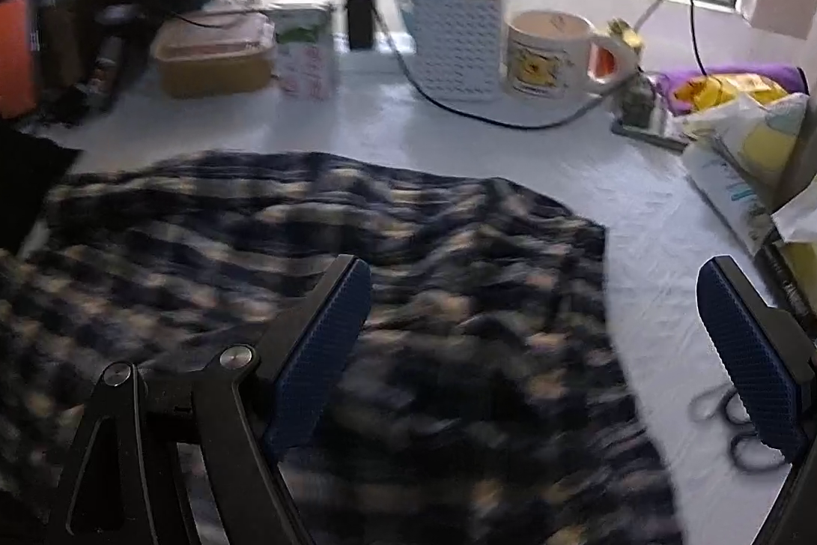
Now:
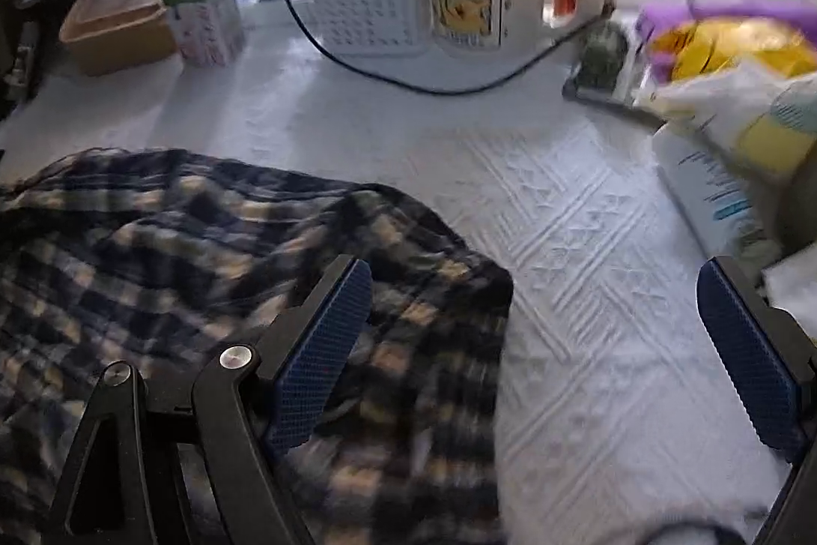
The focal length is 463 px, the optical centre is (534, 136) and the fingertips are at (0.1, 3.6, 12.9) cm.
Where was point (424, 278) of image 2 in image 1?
[552, 230]
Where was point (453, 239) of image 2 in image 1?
[564, 210]
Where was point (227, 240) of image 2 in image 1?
[391, 211]
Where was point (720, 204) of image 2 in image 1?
[735, 190]
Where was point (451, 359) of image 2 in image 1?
[575, 285]
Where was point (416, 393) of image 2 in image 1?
[560, 302]
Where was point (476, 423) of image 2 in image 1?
[598, 328]
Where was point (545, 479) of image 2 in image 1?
[650, 360]
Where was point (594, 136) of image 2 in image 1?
[639, 157]
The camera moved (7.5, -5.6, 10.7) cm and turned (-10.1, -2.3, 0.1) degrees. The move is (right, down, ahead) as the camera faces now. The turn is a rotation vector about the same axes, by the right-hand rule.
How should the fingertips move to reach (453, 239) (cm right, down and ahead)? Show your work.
Same point in image 1: (564, 210)
Lens distortion: small
With the camera's turn undone = (564, 210) rotated by (10.1, 2.3, -0.1) degrees = (582, 128)
Parallax in x = 582 - 453 = 129 px
Pixels from centre = 582 - 534 = 48 px
Depth = (focal length × move right - pixels from centre × move ahead) / parallax = (463 × 7.5 - 48 × 10.7) / 129 = (3472.5 - 513.6) / 129 = 2958.9 / 129 = 22.9 cm
Right of the camera = (x - centre x) × depth / focal length = (453 - 534) × 22.9 / 463 = -4.0 cm
Down from the camera = (y - centre y) × depth / focal length = (239 - 136) × 22.9 / 463 = 5.1 cm
From the fingertips = (right, down, depth) - fingertips = (-4.0, 5.1, 22.9) - (0.1, 3.6, 12.9) = (-4.1, 1.5, 10.0) cm
Is that point where the fingertips would close? no
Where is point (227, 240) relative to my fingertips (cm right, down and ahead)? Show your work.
Same point in image 1: (391, 211)
Lens distortion: too large to triangulate
Estimated depth ≈ 19.9 cm
Right of the camera ≈ -16.1 cm
Down from the camera ≈ 5.4 cm
From the fingertips = (right, down, depth) - fingertips = (-16.1, 5.4, 19.9) - (0.1, 3.6, 12.9) = (-16.2, 1.8, 7.0) cm
Is that point where the fingertips would close? no
